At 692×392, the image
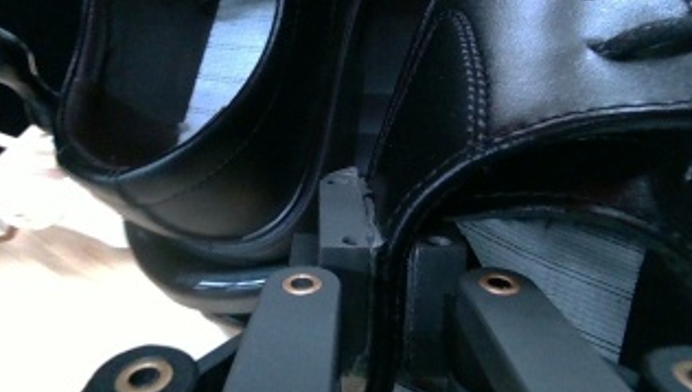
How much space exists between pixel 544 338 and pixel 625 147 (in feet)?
0.148

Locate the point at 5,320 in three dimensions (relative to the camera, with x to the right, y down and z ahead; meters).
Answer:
(-0.241, 0.089, 0.331)

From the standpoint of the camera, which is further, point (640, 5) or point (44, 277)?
point (44, 277)

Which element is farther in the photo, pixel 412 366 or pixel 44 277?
pixel 44 277

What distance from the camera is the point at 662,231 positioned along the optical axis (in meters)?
0.083

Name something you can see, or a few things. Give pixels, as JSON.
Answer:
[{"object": "black leather lace-up shoe", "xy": [572, 62]}]

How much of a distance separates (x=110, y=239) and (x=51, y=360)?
88mm

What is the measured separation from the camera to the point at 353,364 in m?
0.086

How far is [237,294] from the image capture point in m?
0.198

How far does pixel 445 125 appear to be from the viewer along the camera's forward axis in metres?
0.091

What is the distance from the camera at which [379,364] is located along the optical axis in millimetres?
88

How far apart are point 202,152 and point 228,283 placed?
8.5cm

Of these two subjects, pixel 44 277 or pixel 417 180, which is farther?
pixel 44 277

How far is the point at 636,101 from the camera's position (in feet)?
0.265

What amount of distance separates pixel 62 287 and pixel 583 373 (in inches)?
14.55

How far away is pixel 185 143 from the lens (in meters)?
0.127

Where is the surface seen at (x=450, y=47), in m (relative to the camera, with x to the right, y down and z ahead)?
(0.023, -0.033, 0.104)

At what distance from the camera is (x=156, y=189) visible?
12.9 centimetres
